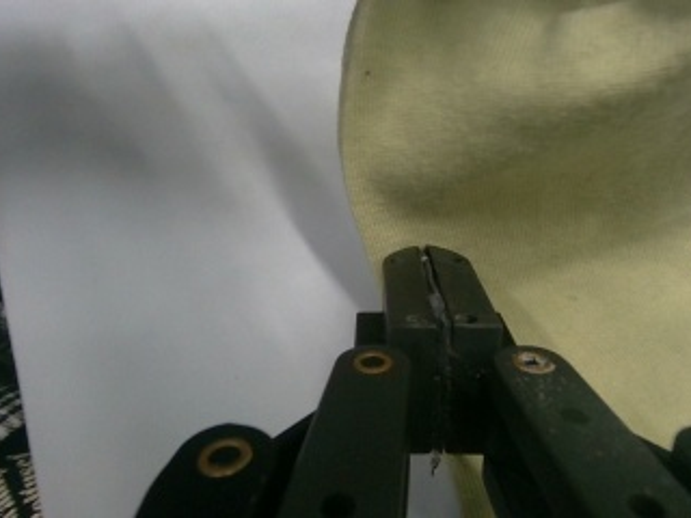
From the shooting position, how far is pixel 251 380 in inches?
4.49

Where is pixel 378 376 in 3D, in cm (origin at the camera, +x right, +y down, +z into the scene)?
(0.5, 1.6, 6.5)

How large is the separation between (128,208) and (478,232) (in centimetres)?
10.1

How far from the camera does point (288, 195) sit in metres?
0.14

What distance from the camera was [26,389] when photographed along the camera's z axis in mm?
119

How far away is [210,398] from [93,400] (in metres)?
0.03

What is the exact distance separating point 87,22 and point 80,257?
10.5cm

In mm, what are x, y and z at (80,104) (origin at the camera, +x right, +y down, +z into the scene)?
(-89, -52, 165)

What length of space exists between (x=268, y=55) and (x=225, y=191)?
5.9 cm

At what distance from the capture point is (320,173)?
0.461 ft

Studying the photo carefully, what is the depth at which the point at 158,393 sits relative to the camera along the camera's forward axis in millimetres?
115

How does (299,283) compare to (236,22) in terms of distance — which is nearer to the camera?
(299,283)

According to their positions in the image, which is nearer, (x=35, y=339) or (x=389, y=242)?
(x=389, y=242)

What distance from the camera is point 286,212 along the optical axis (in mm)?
135

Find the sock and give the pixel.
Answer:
[562,139]

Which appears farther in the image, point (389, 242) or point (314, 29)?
point (314, 29)

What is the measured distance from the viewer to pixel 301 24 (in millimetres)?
174

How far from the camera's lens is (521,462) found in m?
0.06
